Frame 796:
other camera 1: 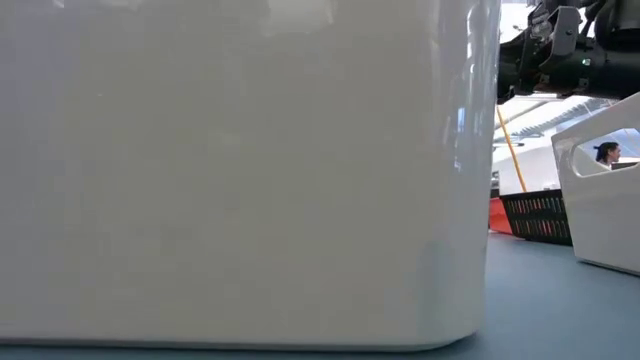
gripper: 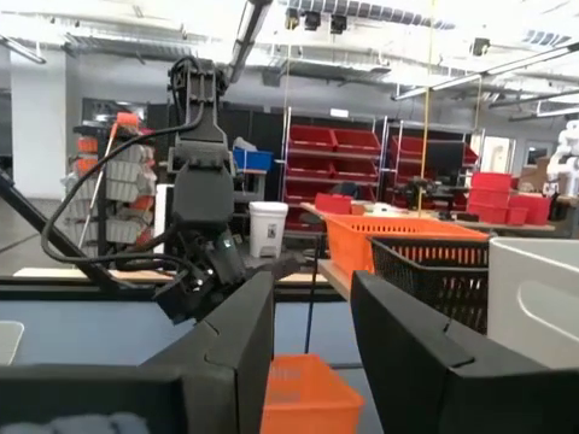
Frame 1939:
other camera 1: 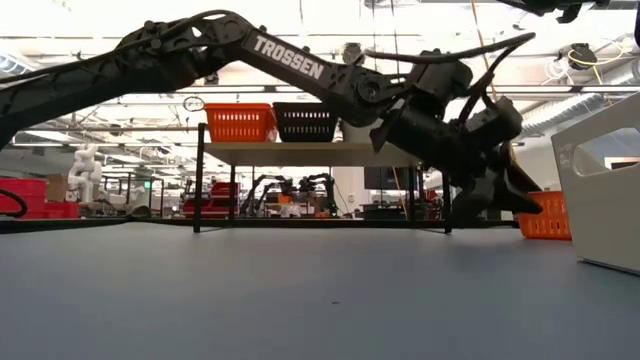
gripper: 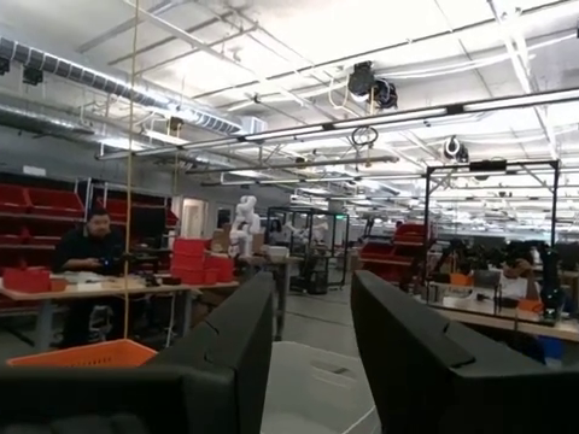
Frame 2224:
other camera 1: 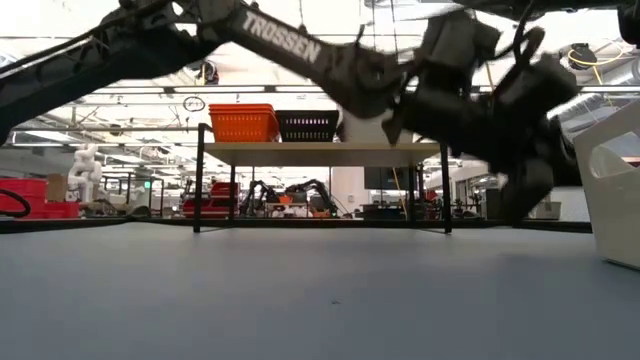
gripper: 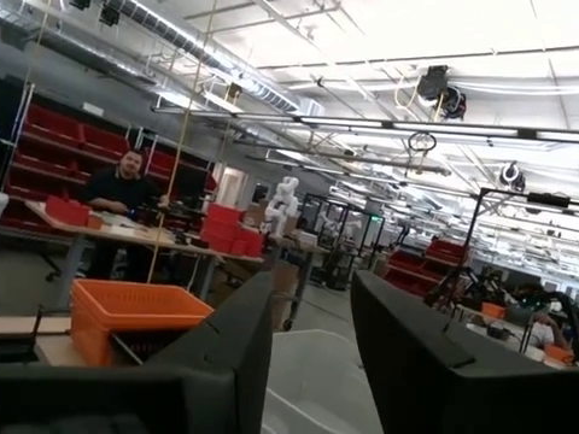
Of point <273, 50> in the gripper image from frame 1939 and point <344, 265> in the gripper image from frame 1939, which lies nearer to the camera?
Point <273, 50> in the gripper image from frame 1939.
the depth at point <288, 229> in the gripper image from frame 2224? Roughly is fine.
Roughly 351cm.
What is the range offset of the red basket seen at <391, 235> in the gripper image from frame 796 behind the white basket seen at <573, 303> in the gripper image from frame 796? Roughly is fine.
Roughly 21cm.
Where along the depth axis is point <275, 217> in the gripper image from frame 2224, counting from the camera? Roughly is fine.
Roughly 338cm.
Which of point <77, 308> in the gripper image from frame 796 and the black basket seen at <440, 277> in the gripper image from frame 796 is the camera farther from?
Point <77, 308> in the gripper image from frame 796.
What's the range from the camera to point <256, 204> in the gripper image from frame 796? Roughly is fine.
Roughly 369cm.
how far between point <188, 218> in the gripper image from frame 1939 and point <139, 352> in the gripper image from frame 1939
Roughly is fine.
Roughly 456cm.
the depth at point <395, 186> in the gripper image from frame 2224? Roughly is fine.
Roughly 486cm.
